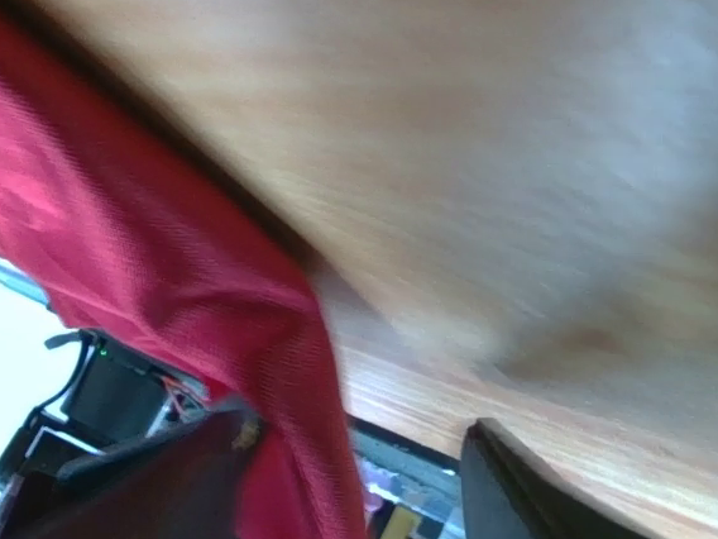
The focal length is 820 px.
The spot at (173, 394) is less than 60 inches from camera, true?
Yes
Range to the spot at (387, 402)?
Roughly 10.1 inches
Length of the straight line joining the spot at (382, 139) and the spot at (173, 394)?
Roughly 20.7 inches
